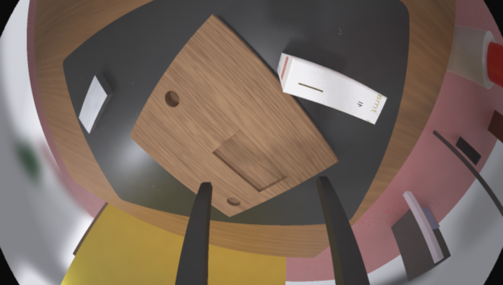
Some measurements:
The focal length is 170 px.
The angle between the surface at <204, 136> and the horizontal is 0 deg.
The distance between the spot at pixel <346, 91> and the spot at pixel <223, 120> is 0.105 metres.
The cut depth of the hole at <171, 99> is 0.010 metres.
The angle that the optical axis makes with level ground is 58 deg.
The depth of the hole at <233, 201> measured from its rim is 0.005 metres.
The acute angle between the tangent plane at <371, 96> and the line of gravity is 90 deg.
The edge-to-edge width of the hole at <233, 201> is 0.018 metres.
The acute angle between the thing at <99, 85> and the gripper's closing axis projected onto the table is 31 deg.
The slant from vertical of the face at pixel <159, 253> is 0 deg.
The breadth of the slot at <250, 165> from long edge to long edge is 0.039 metres.
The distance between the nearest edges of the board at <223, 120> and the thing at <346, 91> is 0.004 metres.
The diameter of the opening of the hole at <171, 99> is 0.016 metres.
